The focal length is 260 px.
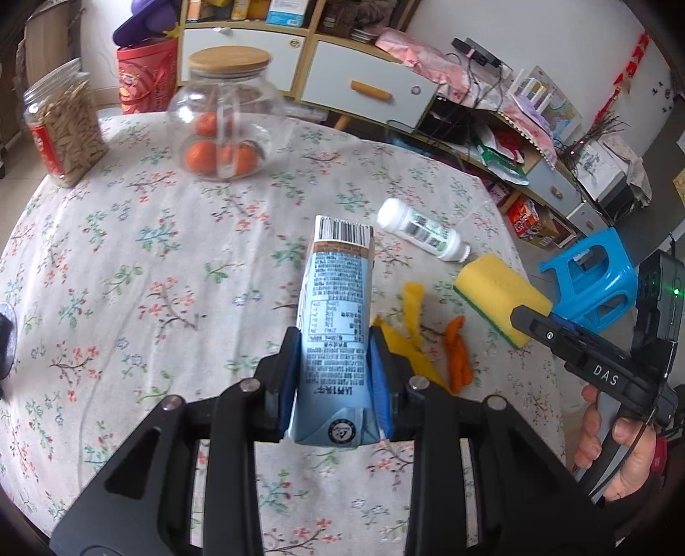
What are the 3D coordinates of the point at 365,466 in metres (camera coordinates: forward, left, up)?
(0.158, -0.025, -0.151)

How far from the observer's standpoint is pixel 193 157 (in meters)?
0.218

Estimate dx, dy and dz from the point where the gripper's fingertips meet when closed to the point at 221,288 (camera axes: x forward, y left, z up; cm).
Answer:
(6.6, 8.8, 1.9)

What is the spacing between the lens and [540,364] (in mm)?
259

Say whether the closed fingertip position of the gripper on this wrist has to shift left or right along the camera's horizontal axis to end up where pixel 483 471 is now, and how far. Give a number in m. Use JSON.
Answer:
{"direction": "right", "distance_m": 0.041}

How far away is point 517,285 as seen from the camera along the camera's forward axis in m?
0.187

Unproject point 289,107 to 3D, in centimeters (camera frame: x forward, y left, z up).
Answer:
(69.3, 13.2, 49.4)

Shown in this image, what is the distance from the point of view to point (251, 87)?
0.193 meters

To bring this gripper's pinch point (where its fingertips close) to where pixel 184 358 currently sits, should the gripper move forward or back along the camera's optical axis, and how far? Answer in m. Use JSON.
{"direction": "forward", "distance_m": 0.029}

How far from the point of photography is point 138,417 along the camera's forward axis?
0.408 feet

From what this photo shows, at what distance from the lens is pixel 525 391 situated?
231 millimetres

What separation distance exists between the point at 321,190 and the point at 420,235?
12.0 cm

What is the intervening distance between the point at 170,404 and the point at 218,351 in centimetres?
11.6

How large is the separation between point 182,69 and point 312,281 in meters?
0.849

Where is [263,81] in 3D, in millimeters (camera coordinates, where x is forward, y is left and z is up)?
(209, 69, 189)

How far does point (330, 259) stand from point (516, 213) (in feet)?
4.256

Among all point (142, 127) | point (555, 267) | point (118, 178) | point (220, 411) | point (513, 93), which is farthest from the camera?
point (555, 267)

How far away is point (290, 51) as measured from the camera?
52.3 centimetres

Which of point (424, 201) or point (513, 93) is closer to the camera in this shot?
point (424, 201)

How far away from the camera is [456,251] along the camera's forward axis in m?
0.267

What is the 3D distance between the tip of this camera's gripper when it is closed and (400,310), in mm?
129

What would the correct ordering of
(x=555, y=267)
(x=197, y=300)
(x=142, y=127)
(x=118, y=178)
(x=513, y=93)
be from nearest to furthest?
(x=197, y=300) < (x=118, y=178) < (x=142, y=127) < (x=513, y=93) < (x=555, y=267)

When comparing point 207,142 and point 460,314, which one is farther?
point 460,314

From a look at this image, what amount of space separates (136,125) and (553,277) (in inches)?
62.75

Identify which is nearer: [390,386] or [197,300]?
[390,386]

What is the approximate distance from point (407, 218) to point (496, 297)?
12.2 centimetres

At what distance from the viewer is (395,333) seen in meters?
0.213
